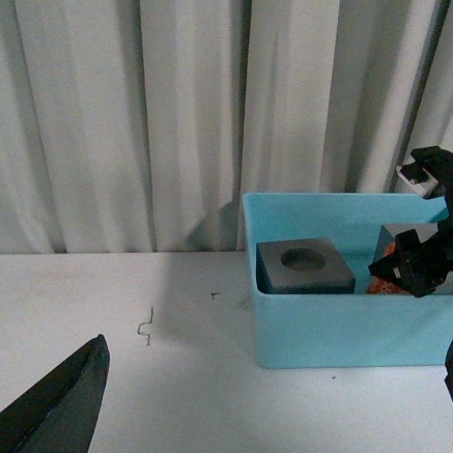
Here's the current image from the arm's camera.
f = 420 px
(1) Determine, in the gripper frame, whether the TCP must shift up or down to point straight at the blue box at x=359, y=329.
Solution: down
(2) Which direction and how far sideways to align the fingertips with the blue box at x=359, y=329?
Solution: right 11.6 cm
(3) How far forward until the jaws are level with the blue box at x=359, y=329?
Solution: 23.3 cm
